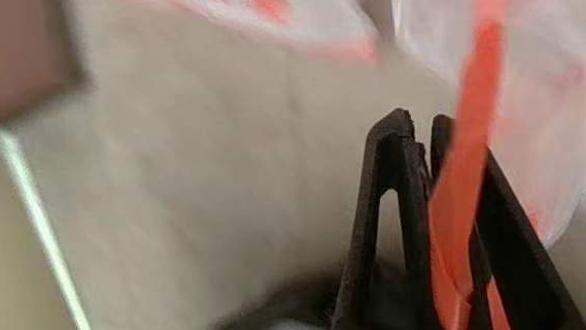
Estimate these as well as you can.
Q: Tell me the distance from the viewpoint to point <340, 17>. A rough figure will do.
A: 61 centimetres
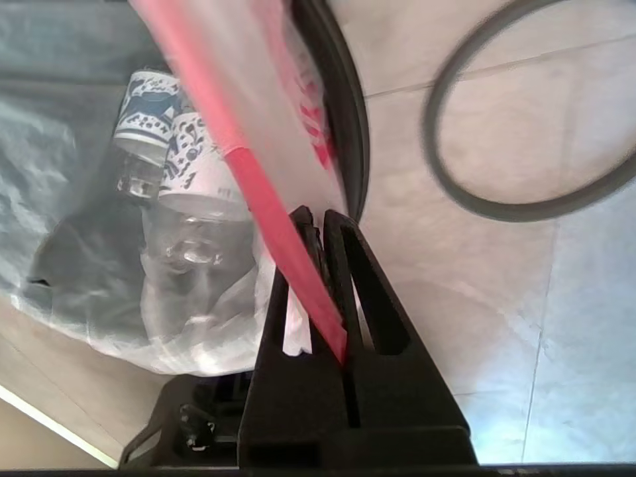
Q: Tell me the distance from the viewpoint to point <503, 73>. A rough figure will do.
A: 44 centimetres
